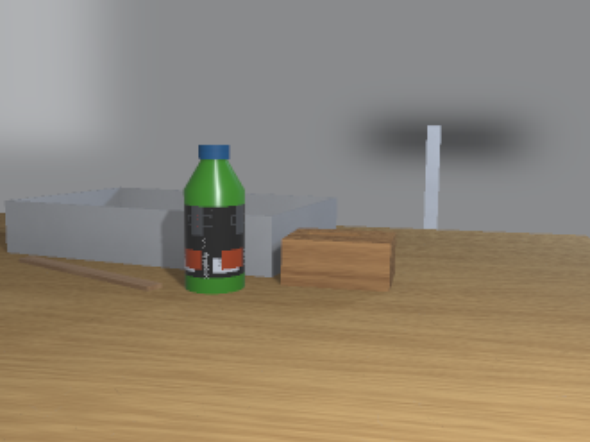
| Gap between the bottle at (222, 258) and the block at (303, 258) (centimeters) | 3.6 |
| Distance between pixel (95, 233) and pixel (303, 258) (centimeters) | 26.7 |
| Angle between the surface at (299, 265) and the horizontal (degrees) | 90 |
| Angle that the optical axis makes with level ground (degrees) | 8 |
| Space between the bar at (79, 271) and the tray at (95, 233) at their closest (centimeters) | 2.2 |
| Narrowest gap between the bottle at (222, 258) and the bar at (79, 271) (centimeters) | 2.2 |
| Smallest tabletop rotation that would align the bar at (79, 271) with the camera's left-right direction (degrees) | 37 |
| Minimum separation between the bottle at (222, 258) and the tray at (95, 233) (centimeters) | 2.8 |
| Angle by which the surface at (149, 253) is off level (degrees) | 90 |
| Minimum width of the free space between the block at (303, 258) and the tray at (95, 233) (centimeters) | 1.1 |
